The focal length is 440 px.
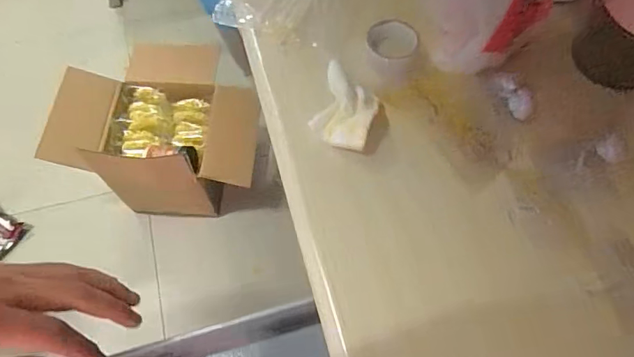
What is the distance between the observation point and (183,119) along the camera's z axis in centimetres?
99.9

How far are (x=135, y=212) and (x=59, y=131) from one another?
35.0 centimetres

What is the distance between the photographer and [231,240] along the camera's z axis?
1.127 m

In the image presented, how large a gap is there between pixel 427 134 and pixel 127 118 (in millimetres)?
851

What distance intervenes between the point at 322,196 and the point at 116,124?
0.802 meters

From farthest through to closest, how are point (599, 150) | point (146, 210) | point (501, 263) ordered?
point (146, 210) > point (599, 150) > point (501, 263)

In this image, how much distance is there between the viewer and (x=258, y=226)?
3.663 feet

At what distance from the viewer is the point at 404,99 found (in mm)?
332

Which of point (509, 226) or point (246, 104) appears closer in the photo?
point (509, 226)

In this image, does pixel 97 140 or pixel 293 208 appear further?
pixel 97 140

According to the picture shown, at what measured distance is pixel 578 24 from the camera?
0.371 meters

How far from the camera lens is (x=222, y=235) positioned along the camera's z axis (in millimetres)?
1130

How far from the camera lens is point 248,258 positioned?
1.129 m

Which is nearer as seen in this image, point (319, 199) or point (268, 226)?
point (319, 199)

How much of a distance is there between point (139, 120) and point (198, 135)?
0.464 feet

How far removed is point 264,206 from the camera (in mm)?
1103

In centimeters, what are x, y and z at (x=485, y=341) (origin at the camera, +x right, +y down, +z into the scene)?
(11.2, 10.8, 29.2)

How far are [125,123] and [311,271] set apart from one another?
823 millimetres

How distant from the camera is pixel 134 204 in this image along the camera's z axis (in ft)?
3.496

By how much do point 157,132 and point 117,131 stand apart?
8.5 centimetres

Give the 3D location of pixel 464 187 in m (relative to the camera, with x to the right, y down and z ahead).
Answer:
(0.105, 0.007, 0.316)

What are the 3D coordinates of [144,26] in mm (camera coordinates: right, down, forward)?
(-544, -480, 1385)

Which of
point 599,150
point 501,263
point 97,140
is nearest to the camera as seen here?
point 501,263
